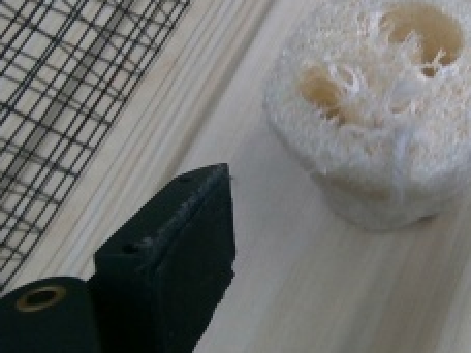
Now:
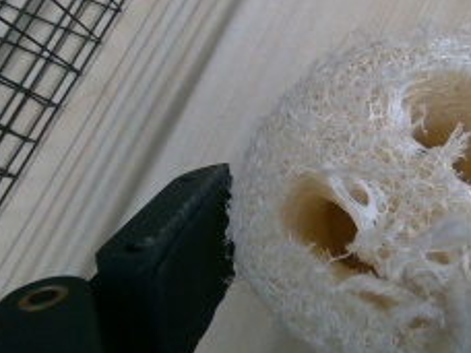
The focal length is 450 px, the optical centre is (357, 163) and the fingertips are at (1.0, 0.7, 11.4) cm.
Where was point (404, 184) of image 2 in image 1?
[376, 68]
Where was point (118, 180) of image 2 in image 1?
[183, 128]
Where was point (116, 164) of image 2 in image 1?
[182, 116]
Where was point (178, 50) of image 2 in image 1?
[231, 32]
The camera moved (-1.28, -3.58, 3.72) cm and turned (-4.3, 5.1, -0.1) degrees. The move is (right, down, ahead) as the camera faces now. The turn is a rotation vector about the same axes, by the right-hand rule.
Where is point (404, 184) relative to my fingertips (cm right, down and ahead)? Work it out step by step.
Match in image 1: (376, 68)
Lens distortion: small
Corrected for the turn = (376, 68) rotated by (4.3, -5.1, 0.1) degrees = (336, 32)
Shift in y = 32 − 184 = -152 px
Pixels from centre = 32 − 163 = -131 px
Depth = (focal length × move down − pixels from centre × move ahead) ÷ shift = (450 × (-3.58) − (-131) × 3.72) ÷ (-152) = (-1611 − (-487.32)) ÷ (-152) = -1123.68 ÷ (-152) = 7.4 cm
Right of the camera = (x − centre x) × depth ÷ focal length = (404 − 357) × 7.4 ÷ 450 = 0.8 cm
Down from the camera = (y − centre y) × depth ÷ focal length = (184 − 163) × 7.4 ÷ 450 = 0.3 cm
Offset = (right, down, depth) − fingertips = (0.8, 0.3, 7.4) − (1.0, 0.7, 11.4) = (-0.2, -0.4, -4.0) cm
Would closing now pinch that exact spot? maybe
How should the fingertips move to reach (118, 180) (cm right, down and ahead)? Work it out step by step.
Match in image 1: (183, 128)
Lens distortion: small
Corrected for the turn = (183, 128) rotated by (4.3, -5.1, 0.1) degrees = (133, 91)
Shift in y = 91 − 180 = -89 px
Pixels from centre = 91 − 163 = -72 px
Depth = (focal length × move down − pixels from centre × move ahead) ÷ shift = (450 × (-3.58) − (-72) × 3.72) ÷ (-89) = (-1611 − (-267.84)) ÷ (-89) = -1343.16 ÷ (-89) = 15.1 cm
Right of the camera = (x − centre x) × depth ÷ focal length = (118 − 357) × 15.1 ÷ 450 = -8.0 cm
Down from the camera = (y − centre y) × depth ÷ focal length = (180 − 163) × 15.1 ÷ 450 = 0.6 cm
Offset = (right, down, depth) − fingertips = (-8.0, 0.6, 15.1) − (1.0, 0.7, 11.4) = (-9.0, -0.1, 3.7) cm
Would closing now pinch that exact spot? no
